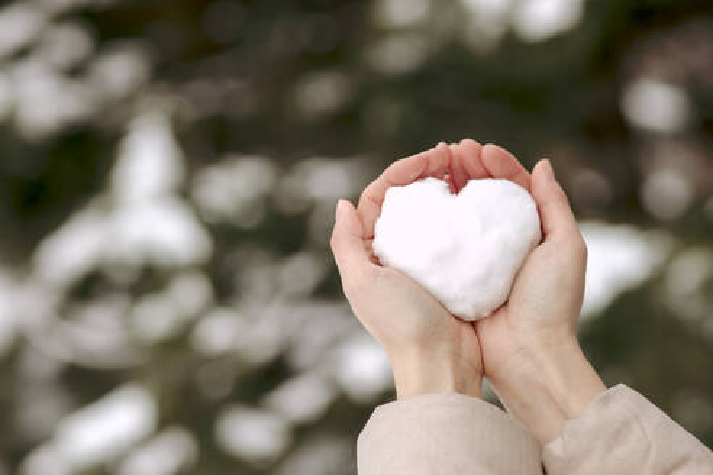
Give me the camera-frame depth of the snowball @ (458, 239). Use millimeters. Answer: 715 mm from the camera.
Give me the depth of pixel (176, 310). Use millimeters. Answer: 923 mm from the camera.
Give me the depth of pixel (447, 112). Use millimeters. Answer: 959 mm from the camera.
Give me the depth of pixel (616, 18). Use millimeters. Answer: 971 mm from the camera.
